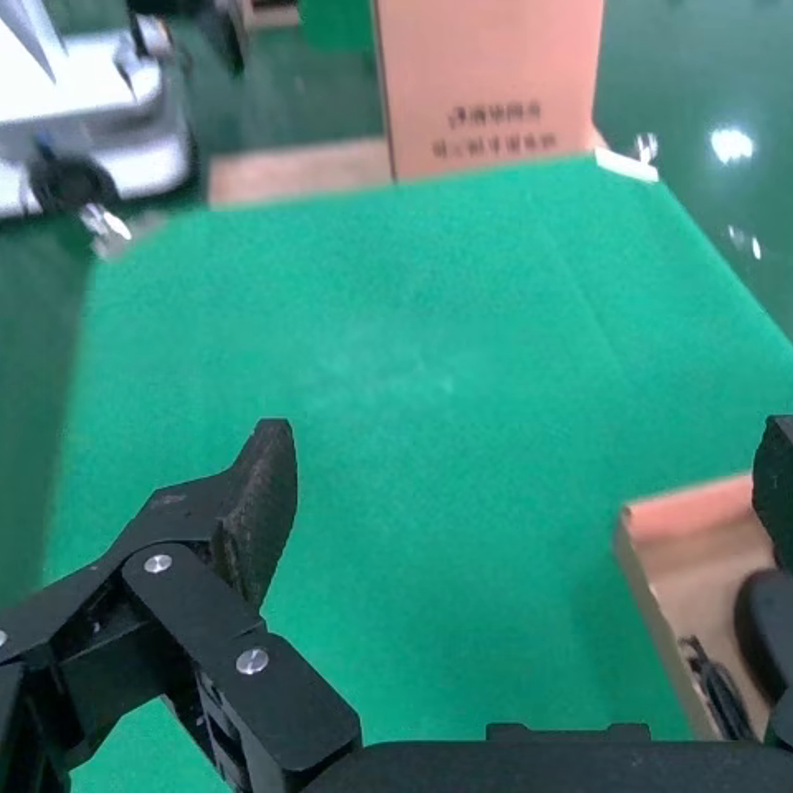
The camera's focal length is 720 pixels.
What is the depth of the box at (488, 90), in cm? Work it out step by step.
Real size ≈ 39.9 cm
Edge pixels: (384, 90), (593, 90)
Apparent size = 593 - 384 = 209 px
Depth = focal length · real size / apparent size = 720 · 39.9 / 209 = 137.5 cm
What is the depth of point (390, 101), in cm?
134.1
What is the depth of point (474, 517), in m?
0.50
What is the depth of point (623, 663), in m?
0.43
